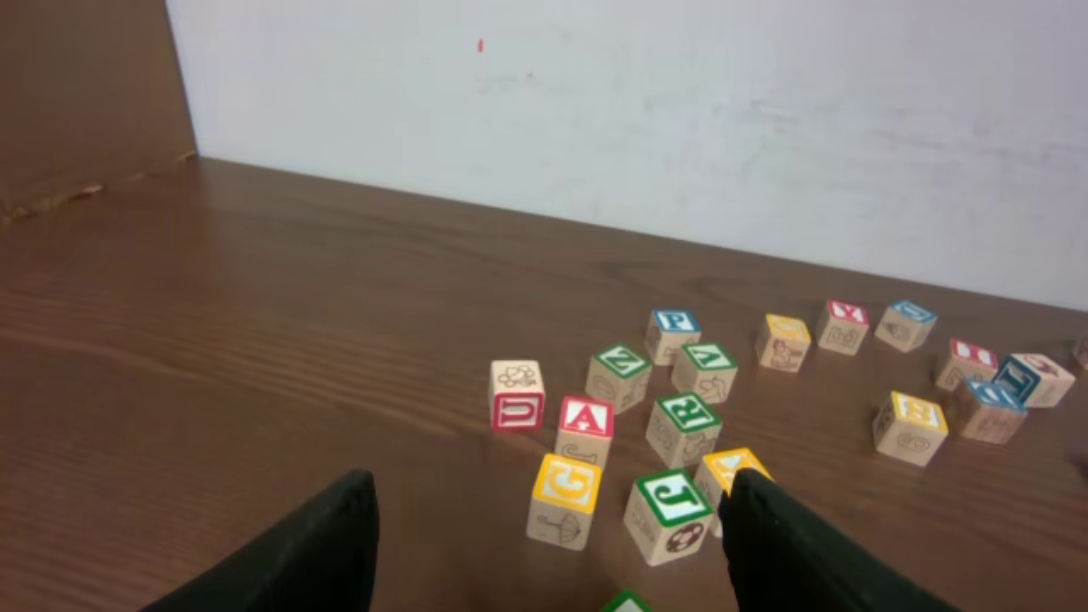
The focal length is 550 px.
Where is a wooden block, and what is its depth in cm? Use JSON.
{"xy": [908, 424], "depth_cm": 33.7}
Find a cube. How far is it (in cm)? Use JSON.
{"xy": [704, 371], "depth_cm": 35.8}
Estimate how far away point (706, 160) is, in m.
0.56
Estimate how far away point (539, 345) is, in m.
0.41
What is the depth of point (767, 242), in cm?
59.5
